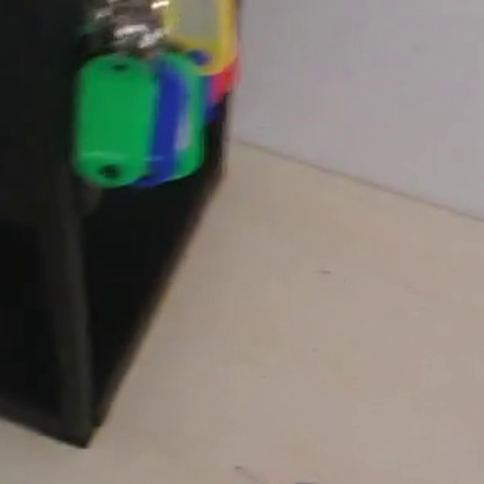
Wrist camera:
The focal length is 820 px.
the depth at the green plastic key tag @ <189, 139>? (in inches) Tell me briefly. 10.8 in, roughly.
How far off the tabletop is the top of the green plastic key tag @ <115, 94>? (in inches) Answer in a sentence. Its top is 8.7 in up.
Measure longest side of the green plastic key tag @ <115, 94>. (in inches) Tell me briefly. 1.7 in.
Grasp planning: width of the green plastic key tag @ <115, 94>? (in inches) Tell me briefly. Best guess: 0.9 in.
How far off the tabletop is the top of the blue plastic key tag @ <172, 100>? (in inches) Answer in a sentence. Its top is 8.7 in up.
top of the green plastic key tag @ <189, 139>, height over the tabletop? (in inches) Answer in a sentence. It reaches 8.7 in.
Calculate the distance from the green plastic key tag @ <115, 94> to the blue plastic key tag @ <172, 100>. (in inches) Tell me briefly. 0.7 in or so.
